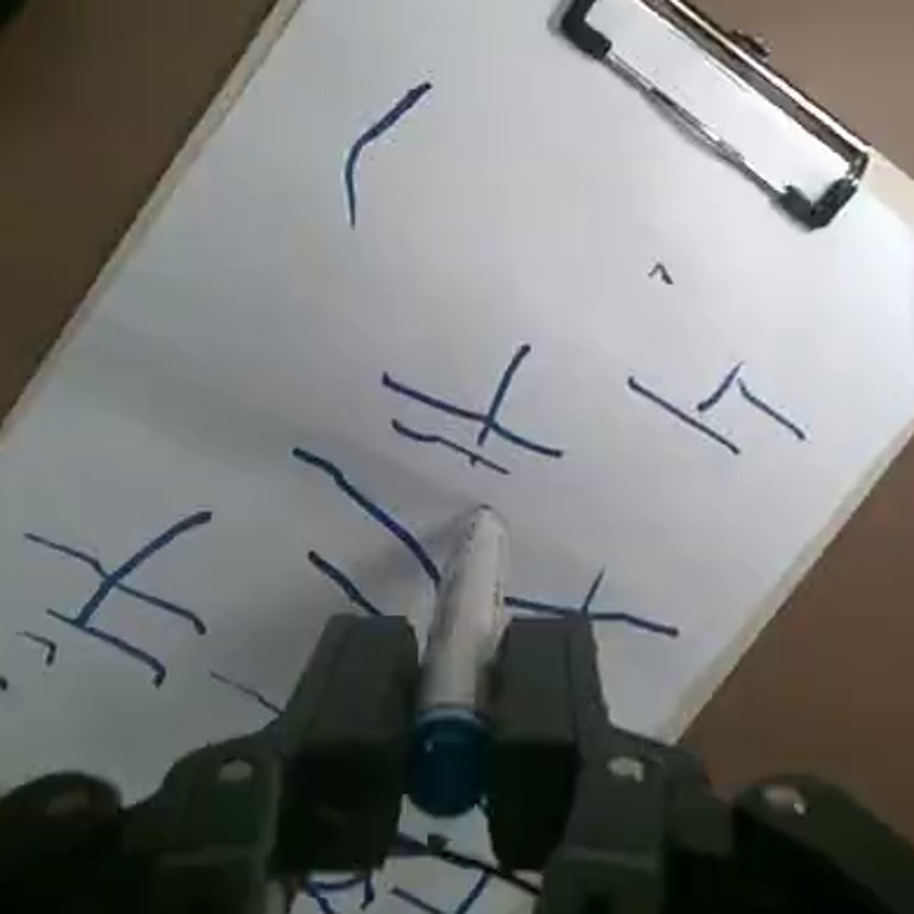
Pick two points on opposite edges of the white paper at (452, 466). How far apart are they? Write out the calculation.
Physical size ≈ 22.2 cm
Edges: (120, 245), (740, 659)
Size in pixels = √((740 − 120)² + (659 − 245)²) = 746 px
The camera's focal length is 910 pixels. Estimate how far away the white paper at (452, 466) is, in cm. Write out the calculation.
Depth = focal length × physical size ÷ size in pixels = 910 × 22.2 ÷ 746 = 27.1 cm
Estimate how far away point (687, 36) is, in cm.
25.1
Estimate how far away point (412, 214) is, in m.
0.255
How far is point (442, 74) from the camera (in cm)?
24.9
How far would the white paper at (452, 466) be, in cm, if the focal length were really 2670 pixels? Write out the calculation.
Depth = focal length × physical size ÷ size in pixels = 2670 × 22.2 ÷ 746 = 79.5 cm
